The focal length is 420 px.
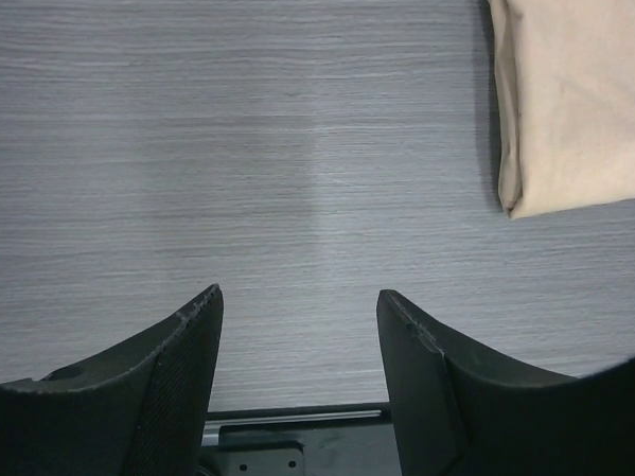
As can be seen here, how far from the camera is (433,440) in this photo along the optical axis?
3.45 inches

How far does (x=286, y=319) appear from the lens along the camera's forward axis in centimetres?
32.7

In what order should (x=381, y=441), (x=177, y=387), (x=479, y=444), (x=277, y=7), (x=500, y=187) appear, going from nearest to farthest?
(x=479, y=444) < (x=177, y=387) < (x=277, y=7) < (x=500, y=187) < (x=381, y=441)

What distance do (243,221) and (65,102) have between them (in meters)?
0.148

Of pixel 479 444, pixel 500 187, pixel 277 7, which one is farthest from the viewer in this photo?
pixel 500 187

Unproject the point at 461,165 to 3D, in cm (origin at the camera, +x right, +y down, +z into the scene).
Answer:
(11.0, -5.5, 32.1)

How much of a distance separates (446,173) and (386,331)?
0.218 metres

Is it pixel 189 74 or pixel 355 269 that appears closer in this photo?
pixel 189 74

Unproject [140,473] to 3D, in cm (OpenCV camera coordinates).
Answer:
(-3.2, 4.3, 7.4)

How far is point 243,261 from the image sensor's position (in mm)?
317

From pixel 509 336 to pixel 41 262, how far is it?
1.226 feet

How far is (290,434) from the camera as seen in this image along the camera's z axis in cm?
34.4

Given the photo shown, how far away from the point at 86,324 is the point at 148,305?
0.050 metres

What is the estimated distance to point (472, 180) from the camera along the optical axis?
323 mm

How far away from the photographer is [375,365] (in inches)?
13.42

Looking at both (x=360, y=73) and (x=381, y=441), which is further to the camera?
(x=381, y=441)

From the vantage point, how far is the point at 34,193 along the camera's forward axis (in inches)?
11.58

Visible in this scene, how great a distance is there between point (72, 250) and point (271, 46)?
20.8 centimetres

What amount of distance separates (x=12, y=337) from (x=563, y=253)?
440 mm

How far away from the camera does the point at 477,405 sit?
6.5 cm

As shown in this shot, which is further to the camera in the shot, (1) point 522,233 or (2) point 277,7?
(1) point 522,233

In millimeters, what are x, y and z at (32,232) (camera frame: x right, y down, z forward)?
(-208, -4, 298)

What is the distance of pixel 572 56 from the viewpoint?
28.9 cm
